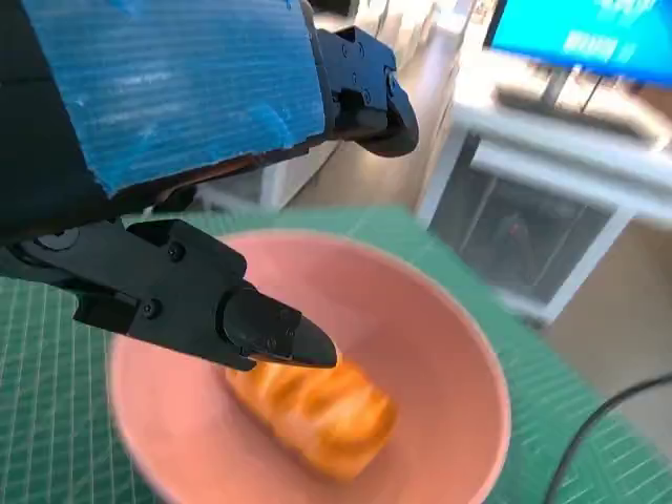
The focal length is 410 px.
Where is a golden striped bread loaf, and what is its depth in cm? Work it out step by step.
Location: (328, 414)
Edge pixels: (277, 437), (349, 362)
Apparent size = √((349 - 277)² + (437 - 362)²) = 104 px
Real size ≈ 5.5 cm
Depth = focal length × real size / apparent size = 410 × 5.5 / 104 = 21.7 cm
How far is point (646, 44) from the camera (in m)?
0.883
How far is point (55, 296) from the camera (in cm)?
30.8
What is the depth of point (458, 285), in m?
0.438
